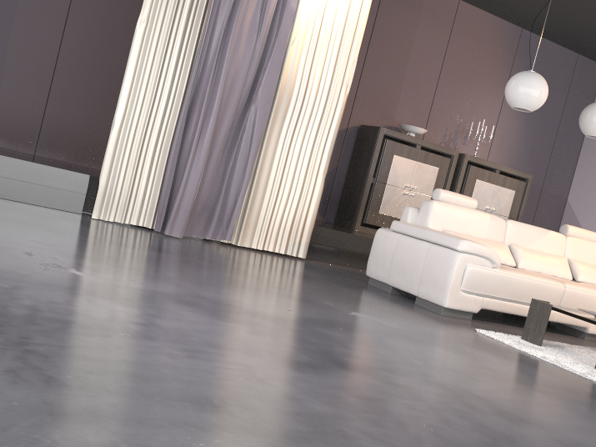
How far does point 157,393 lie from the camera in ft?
6.27

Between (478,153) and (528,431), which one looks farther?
(478,153)

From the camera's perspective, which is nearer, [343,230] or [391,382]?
[391,382]

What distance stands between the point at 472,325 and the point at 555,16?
4431mm

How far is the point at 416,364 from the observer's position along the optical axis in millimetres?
3154

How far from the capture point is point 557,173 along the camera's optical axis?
9.33 m

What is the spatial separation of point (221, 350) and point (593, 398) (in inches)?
74.7

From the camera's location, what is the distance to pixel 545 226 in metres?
9.39

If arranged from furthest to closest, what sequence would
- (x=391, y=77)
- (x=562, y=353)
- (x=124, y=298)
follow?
1. (x=391, y=77)
2. (x=562, y=353)
3. (x=124, y=298)

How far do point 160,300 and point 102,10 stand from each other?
13.0 feet

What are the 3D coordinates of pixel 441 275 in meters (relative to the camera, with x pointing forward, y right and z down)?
(5.03, 0.96, 0.35)

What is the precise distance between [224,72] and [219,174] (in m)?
0.79

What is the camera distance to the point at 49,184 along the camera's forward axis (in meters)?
5.29

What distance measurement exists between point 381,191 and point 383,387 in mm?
5025

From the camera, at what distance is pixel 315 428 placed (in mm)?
1973

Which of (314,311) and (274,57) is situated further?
(274,57)

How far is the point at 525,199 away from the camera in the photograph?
8.57 metres

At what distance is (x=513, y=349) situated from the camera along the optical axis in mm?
4345

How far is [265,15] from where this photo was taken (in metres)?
5.58

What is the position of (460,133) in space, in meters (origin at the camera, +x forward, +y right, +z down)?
(8.45, 1.84, -1.02)

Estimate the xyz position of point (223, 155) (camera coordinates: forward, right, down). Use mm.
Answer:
(5697, -576, -527)

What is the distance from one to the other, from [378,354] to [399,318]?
3.97 ft

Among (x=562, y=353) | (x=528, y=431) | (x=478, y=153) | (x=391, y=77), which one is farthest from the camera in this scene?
(x=478, y=153)
